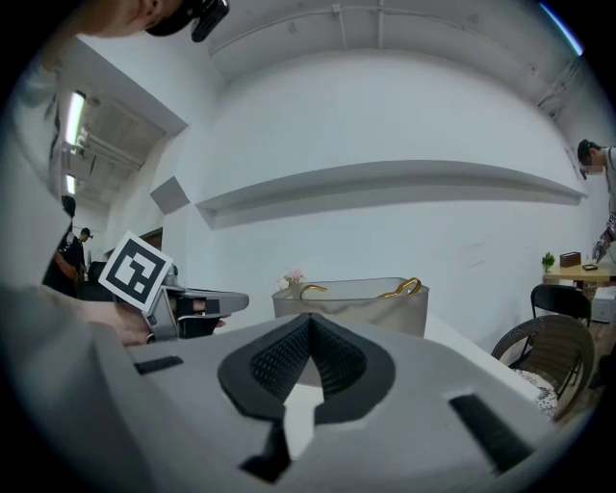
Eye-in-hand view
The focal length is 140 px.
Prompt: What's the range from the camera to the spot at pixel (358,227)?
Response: 71.3 centimetres

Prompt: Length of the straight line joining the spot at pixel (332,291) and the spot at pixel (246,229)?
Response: 64.3 centimetres

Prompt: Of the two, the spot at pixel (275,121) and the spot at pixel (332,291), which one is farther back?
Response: the spot at pixel (275,121)

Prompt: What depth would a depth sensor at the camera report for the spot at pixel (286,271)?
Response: 76.5 centimetres

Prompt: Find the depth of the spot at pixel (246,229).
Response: 85.9 centimetres

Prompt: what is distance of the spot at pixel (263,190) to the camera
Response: 77.0 centimetres

